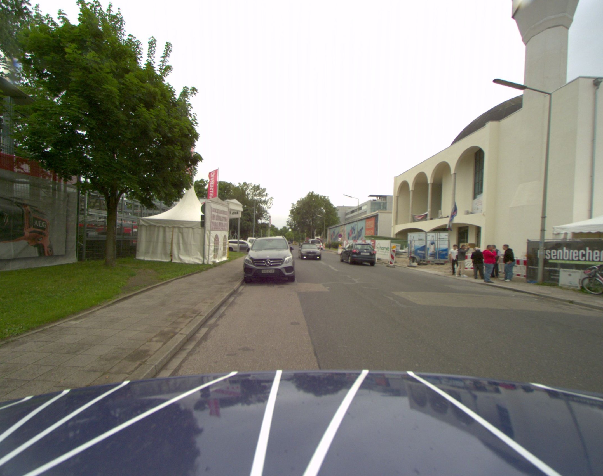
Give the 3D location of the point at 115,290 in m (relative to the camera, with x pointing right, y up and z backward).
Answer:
(-5.07, -1.44, -6.45)

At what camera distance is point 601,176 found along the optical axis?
1680cm

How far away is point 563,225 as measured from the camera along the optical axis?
56.3ft

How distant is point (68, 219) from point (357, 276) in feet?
41.5

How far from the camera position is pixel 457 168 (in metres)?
26.6

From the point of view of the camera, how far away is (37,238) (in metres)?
8.39

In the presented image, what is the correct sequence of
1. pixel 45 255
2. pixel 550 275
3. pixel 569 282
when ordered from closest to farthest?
pixel 45 255 < pixel 569 282 < pixel 550 275

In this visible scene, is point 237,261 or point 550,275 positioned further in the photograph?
point 237,261

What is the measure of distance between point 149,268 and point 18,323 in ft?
24.3

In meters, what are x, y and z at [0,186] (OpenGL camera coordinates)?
(-9.46, 1.63, -7.20)

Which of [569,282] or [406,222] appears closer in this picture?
[569,282]

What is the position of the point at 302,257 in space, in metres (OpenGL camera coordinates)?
(-0.07, -1.68, -21.48)

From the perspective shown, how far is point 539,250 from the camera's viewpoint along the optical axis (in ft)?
39.9

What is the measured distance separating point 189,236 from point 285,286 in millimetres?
7005

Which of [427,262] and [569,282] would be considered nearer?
[569,282]

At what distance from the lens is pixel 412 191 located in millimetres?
35053

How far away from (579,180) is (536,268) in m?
8.78

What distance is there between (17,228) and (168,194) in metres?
4.98

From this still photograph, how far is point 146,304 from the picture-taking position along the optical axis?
5784mm

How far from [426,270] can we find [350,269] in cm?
650

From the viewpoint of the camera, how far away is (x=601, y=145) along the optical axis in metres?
16.8

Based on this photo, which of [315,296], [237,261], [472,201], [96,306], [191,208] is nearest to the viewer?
[96,306]

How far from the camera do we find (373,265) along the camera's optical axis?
17823 mm
